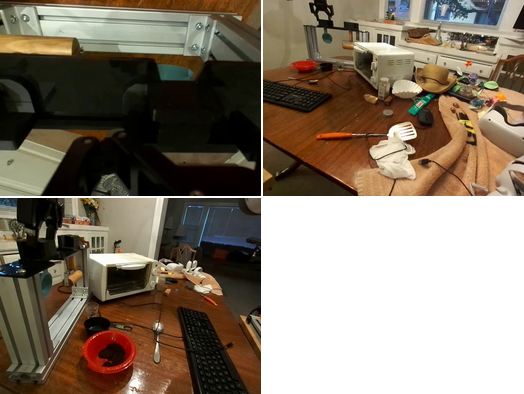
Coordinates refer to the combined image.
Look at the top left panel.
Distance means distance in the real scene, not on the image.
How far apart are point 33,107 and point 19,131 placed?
2.6cm

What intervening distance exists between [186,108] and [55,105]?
122 mm

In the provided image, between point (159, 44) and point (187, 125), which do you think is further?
point (159, 44)

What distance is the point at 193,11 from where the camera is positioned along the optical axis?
0.38 meters

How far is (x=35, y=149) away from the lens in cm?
164.0

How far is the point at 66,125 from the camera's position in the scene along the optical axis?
201 millimetres

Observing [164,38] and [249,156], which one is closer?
[249,156]

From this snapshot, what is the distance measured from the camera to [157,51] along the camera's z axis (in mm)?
398

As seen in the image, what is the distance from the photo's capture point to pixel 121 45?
0.39m

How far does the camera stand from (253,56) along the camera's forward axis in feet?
0.70

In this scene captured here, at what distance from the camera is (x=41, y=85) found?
0.18 meters

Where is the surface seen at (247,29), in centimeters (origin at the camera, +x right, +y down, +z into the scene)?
(16.7, -9.8, 27.4)

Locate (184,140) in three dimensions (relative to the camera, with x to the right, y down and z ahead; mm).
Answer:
(43, 34, 157)

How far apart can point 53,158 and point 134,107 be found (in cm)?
169.6

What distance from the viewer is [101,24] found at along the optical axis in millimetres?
372

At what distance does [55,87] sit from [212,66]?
0.14 m

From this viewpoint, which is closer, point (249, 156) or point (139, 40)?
point (249, 156)
